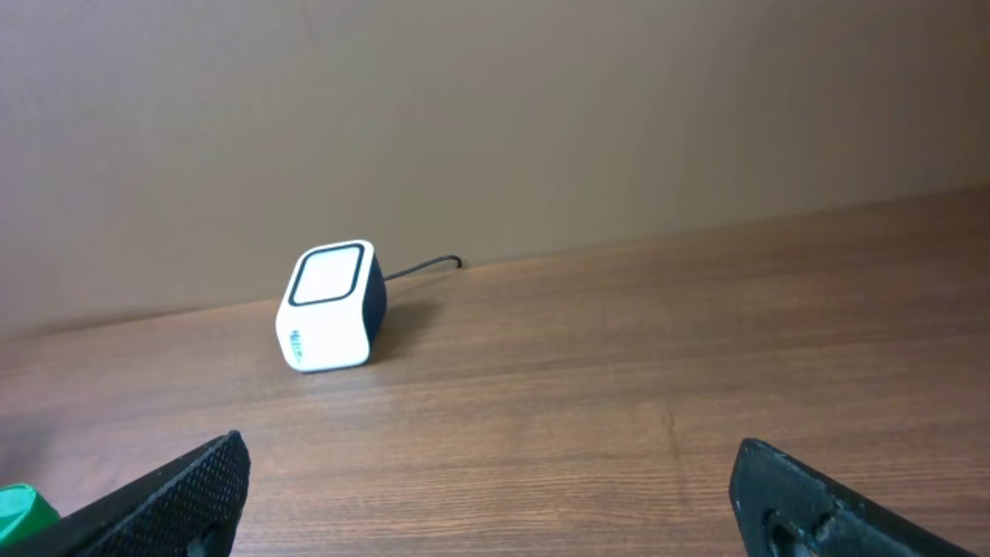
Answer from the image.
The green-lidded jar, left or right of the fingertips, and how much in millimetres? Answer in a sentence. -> The lateral shift required before the jaws line up with the green-lidded jar is 249mm to the left.
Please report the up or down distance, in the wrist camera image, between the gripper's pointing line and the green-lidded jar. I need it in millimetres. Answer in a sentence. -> Relative to where the jaws point in the wrist view, the green-lidded jar is 158mm down.
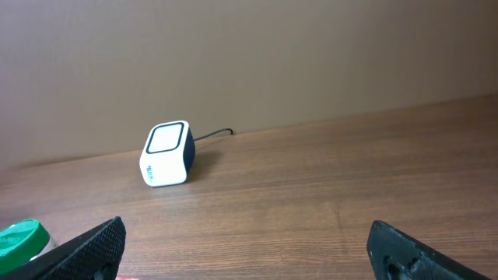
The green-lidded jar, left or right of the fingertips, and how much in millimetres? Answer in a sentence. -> The lateral shift required before the jaws line up with the green-lidded jar is 255mm to the left.
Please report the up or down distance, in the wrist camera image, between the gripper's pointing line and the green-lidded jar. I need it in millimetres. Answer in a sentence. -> Relative to where the jaws point in the wrist view, the green-lidded jar is 157mm down.
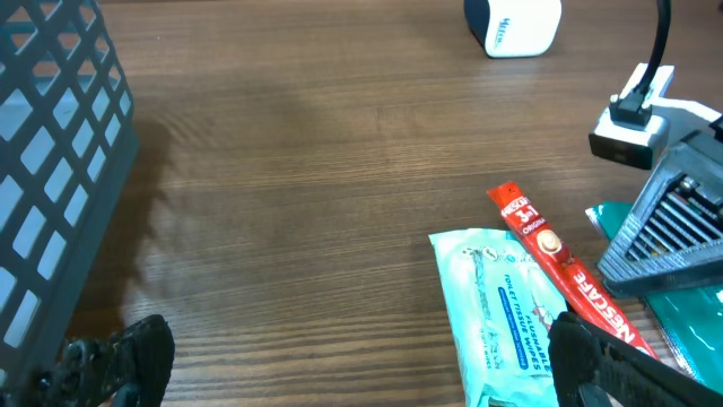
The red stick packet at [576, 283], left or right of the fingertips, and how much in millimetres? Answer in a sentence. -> The lateral shift required before the jaws line up with the red stick packet at [576, 283] is 131mm to the right.
